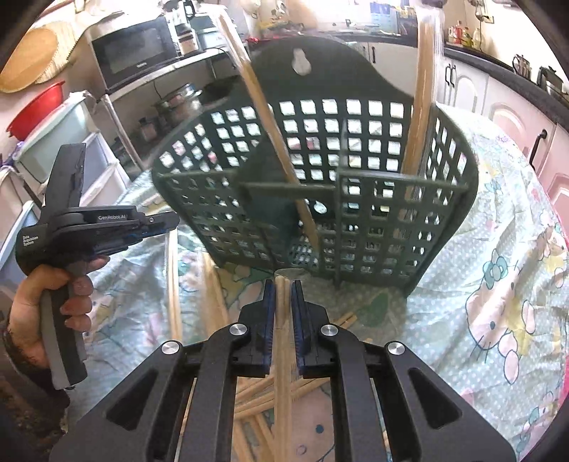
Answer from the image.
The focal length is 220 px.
Of the two, the surface at <403, 84> and the surface at <343, 71>, which one is farther back? Answer in JSON. -> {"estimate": "surface at <403, 84>"}
What's the camera depth reading for the surface at <460, 143> (millimeters)? Answer in JSON. -> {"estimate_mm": 69}
Figure out whether the surface at <390, 197> or the surface at <248, 253> is nearer the camera. Answer in JSON. -> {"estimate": "surface at <390, 197>"}
I want the one farther from the camera, the surface at <445, 183> or the surface at <290, 179>. Answer in JSON. -> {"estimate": "surface at <290, 179>"}
